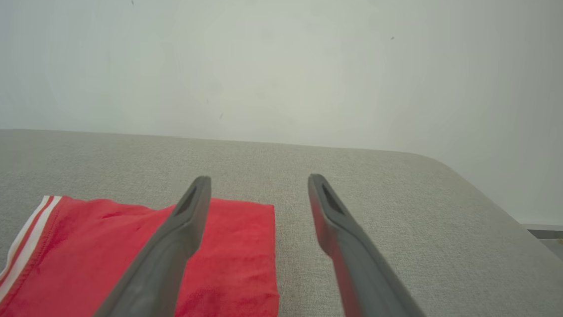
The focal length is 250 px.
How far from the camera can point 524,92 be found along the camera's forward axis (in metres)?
0.60

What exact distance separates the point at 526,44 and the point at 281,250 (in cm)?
72.0

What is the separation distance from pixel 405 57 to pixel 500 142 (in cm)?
35.4

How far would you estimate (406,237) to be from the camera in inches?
10.46

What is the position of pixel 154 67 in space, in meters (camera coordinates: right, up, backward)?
(-0.300, 0.216, -0.579)

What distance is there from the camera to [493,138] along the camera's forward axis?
648 millimetres

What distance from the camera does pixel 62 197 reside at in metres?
0.21

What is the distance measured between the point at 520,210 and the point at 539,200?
0.06m

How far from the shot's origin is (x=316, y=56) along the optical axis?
57.5 cm

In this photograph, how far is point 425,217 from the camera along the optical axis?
30.3cm

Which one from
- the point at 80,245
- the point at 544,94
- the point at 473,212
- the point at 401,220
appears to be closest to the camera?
the point at 80,245

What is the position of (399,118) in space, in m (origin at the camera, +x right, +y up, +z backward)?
(0.294, 0.098, -0.630)

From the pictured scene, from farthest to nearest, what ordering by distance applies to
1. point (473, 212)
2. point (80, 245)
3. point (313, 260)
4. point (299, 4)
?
point (299, 4) → point (473, 212) → point (313, 260) → point (80, 245)

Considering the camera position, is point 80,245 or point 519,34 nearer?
point 80,245

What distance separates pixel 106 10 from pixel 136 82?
0.16 meters

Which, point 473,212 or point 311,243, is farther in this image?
point 473,212

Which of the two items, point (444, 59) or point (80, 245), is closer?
point (80, 245)

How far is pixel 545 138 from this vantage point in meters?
0.65

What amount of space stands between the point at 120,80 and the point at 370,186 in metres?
0.61

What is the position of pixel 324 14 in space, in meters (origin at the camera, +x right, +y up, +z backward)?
(0.091, 0.304, -0.541)

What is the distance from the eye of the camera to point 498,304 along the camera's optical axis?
20.7 centimetres

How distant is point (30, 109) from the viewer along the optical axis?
0.61 m

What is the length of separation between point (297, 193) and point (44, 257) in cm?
25.2
